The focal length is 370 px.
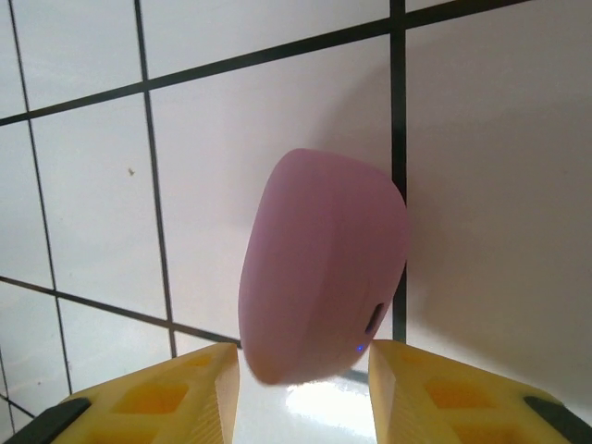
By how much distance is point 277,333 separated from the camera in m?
0.07

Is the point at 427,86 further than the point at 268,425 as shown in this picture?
No

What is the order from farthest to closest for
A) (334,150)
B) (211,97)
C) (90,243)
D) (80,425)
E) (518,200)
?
(90,243), (211,97), (334,150), (518,200), (80,425)

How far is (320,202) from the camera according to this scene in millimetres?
71

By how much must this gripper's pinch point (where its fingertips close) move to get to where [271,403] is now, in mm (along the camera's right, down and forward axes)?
(-11, 32, 42)

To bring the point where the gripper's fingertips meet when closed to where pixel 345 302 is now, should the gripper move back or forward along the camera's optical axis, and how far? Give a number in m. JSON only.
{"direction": "back", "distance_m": 0.020}

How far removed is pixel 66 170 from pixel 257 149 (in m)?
0.12

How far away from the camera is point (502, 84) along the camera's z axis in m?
0.08

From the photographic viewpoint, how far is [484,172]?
0.09m

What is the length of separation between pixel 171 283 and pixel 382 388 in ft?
0.34

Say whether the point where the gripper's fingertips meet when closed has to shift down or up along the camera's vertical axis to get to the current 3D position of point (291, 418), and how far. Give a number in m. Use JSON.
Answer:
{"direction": "down", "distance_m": 0.035}

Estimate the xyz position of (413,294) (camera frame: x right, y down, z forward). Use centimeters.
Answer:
(3.3, 1.9, 10.1)

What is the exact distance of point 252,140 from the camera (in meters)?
0.12

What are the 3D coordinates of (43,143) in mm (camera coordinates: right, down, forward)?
(-134, -44, 192)

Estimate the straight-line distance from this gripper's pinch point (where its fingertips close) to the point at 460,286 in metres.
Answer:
0.04

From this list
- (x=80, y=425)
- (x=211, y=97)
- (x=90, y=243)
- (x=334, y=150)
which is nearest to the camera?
(x=80, y=425)

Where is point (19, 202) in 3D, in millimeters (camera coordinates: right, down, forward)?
(-166, -14, 217)

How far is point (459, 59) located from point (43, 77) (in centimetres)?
19.5

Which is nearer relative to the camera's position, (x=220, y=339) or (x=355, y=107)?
(x=355, y=107)

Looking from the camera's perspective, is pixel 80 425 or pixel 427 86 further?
pixel 427 86

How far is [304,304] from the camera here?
2.77 inches

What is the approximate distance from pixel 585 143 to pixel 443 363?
55 millimetres

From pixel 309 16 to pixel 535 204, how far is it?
78mm

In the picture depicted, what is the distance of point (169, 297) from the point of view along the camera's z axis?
0.16 m

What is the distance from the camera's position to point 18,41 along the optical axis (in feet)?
0.62

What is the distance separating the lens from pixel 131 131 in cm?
15.3

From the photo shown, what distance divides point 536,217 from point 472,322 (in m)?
0.03
